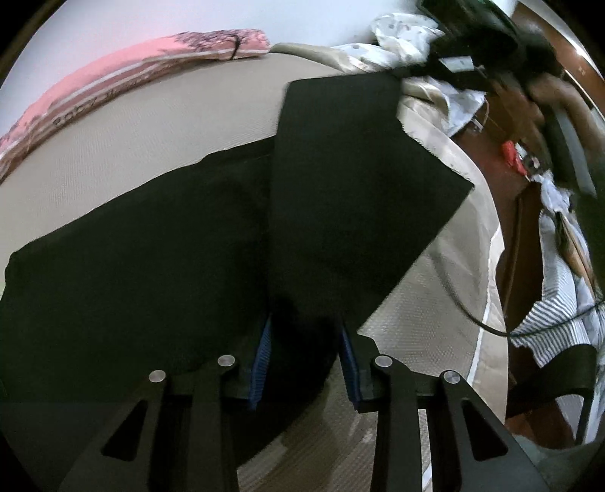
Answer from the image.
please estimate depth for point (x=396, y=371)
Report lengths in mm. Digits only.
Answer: 70
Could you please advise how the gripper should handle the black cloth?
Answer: Pinch the cloth gently by an edge and move it slowly so it doesn't bunch up or snag.
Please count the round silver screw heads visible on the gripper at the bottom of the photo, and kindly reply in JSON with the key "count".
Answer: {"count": 4}
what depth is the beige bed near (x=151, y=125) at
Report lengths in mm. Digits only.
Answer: 218
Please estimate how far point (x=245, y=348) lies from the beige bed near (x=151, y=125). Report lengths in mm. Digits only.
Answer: 298
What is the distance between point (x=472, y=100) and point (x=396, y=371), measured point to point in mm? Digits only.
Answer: 1118
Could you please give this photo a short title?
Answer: Grippers handling black fabric
